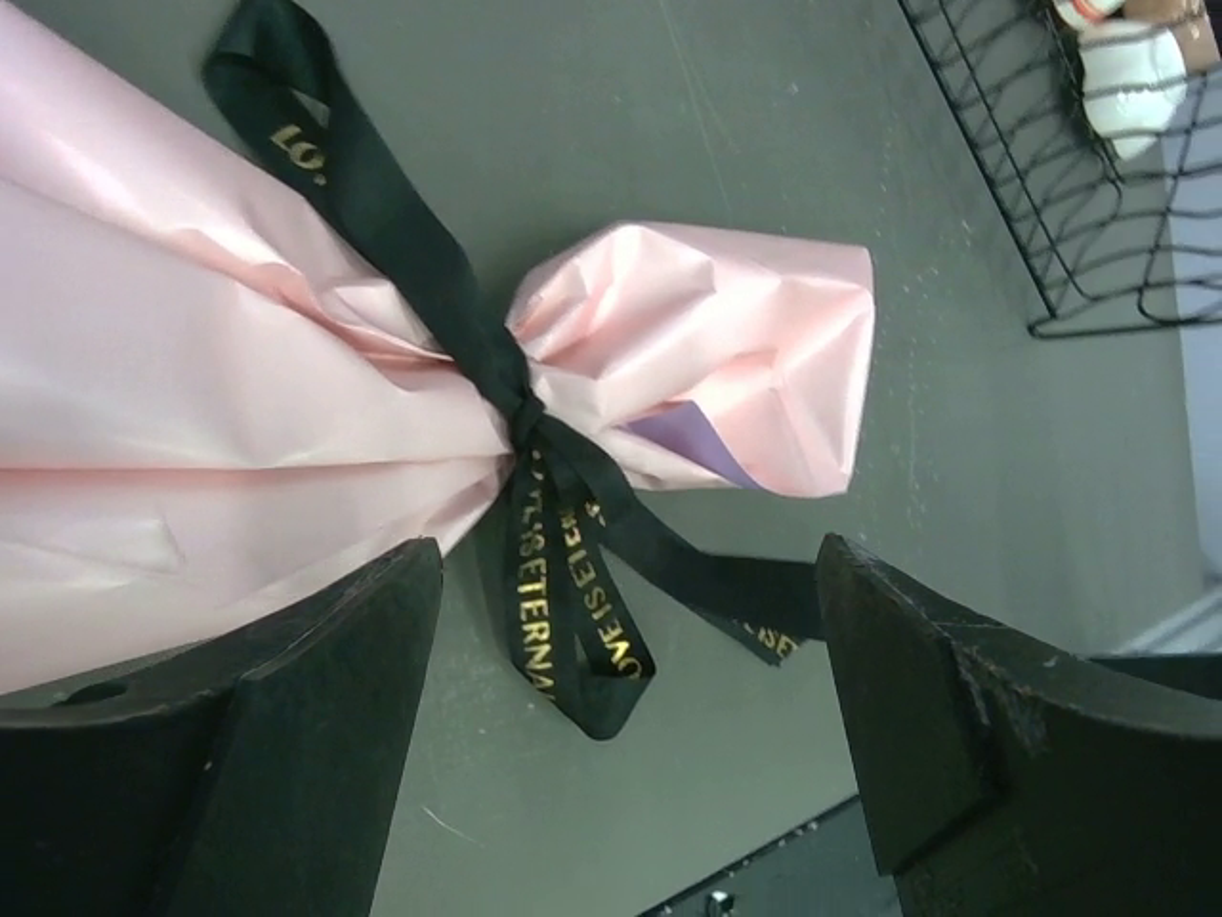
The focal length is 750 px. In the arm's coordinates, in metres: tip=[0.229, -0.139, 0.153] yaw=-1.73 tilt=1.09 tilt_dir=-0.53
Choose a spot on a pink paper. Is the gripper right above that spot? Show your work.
Pink paper: pixel (235, 419)
Going straight down, the gripper lands at: (406, 547)
Error right in the picture ~ -0.064 m
Error up in the picture ~ 0.031 m
Picture right, in the arm's axes = (cos(yaw), sin(yaw)) = (cos(-1.73), sin(-1.73)) = (-0.159, -0.987)
Picture up, in the arm's axes = (-sin(yaw), cos(yaw)) = (0.987, -0.159)
Move = error right * picture right + error up * picture up = -0.064 * (-0.159, -0.987) + 0.031 * (0.987, -0.159) = (0.041, 0.058) m
Goal = tip + move = (0.229, -0.139) + (0.041, 0.058) = (0.270, -0.081) m
Distance to move = sqrt(0.041**2 + 0.058**2) = 0.071 m
Lined up (within 0.02 m)? 0.071 >= 0.02, so no
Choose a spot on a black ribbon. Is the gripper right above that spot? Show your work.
Black ribbon: pixel (575, 639)
Going straight down, the gripper lands at: (406, 547)
Error right in the picture ~ 0.060 m
Error up in the picture ~ -0.035 m
Picture right, in the arm's axes = (cos(yaw), sin(yaw)) = (cos(-1.73), sin(-1.73)) = (-0.159, -0.987)
Picture up, in the arm's axes = (-sin(yaw), cos(yaw)) = (0.987, -0.159)
Move = error right * picture right + error up * picture up = 0.060 * (-0.159, -0.987) + (-0.035) * (0.987, -0.159) = (-0.044, -0.054) m
Goal = tip + move = (0.229, -0.139) + (-0.044, -0.054) = (0.185, -0.193) m
Distance to move = sqrt((-0.044)**2 + (-0.054)**2) = 0.070 m
Lined up (within 0.02 m)? 0.070 >= 0.02, so no
